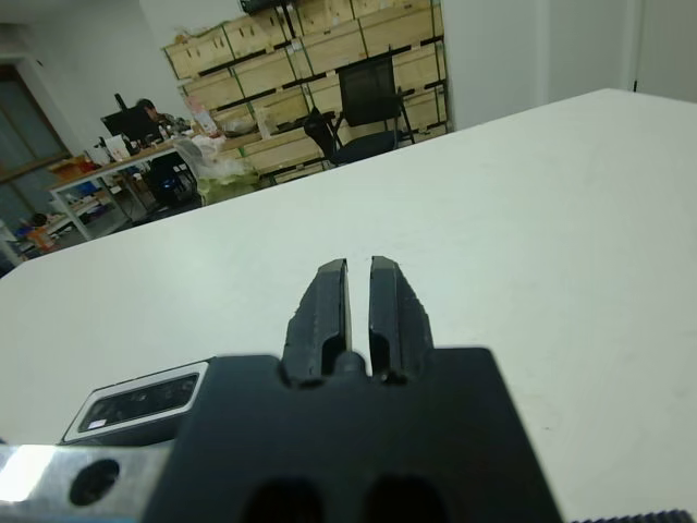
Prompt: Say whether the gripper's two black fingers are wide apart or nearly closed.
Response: The two fingers are nearly closed, with a narrow gap between them.

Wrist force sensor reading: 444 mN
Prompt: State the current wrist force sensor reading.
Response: 444 mN

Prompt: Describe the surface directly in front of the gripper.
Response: A plain white tabletop

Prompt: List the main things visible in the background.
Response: Black chair, wooden crates, cluttered desk, monitor, person

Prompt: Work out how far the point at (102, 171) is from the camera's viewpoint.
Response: 3.21 meters

